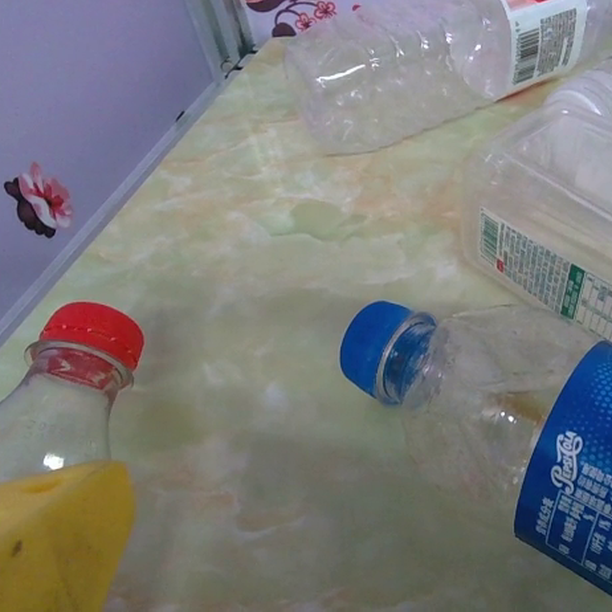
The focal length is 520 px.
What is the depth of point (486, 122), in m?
0.292
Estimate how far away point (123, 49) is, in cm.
36.1
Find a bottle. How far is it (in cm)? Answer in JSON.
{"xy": [537, 420], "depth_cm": 11.5}
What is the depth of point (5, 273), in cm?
29.6
